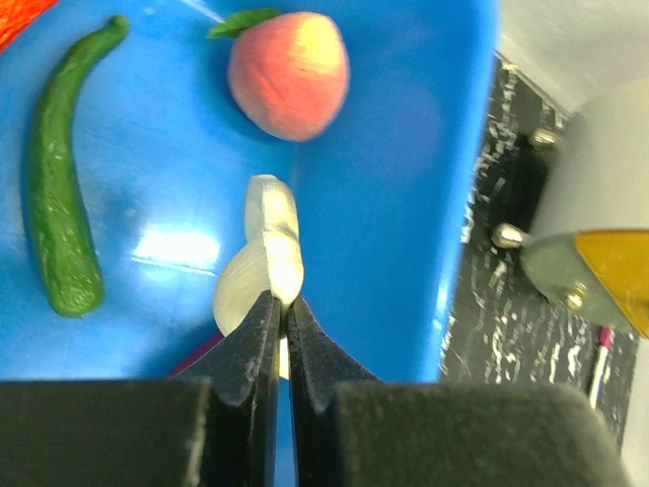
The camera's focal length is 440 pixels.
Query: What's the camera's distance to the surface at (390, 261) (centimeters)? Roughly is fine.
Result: Maybe 24 centimeters.
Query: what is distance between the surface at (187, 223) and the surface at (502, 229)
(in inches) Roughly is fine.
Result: Close to 13 inches.
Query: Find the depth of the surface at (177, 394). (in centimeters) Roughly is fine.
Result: 3 centimeters from the camera.
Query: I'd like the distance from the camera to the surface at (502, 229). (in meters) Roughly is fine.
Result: 0.46 meters, roughly.
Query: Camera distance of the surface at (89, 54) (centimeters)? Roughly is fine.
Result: 21 centimeters, roughly.
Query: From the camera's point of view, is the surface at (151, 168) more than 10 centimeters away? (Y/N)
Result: Y
